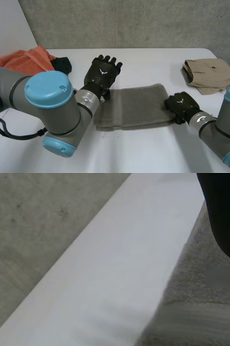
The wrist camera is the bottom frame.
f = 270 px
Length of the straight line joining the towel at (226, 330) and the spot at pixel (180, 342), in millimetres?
42 millimetres

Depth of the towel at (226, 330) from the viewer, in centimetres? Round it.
25 centimetres

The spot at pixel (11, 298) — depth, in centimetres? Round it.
64 centimetres

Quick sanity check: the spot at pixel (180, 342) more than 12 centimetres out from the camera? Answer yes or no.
yes

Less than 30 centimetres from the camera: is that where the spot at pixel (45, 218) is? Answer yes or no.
no

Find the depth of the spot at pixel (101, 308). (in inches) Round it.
16 inches

